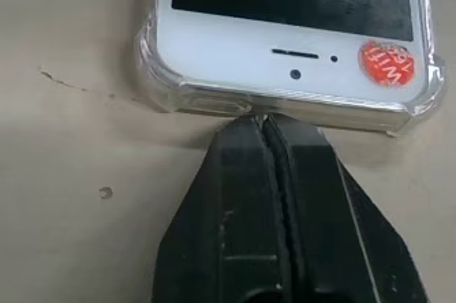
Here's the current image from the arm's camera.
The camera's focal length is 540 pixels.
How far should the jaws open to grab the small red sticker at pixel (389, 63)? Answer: About 12 mm across.
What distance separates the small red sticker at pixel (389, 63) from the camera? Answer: I'd say 107 mm.
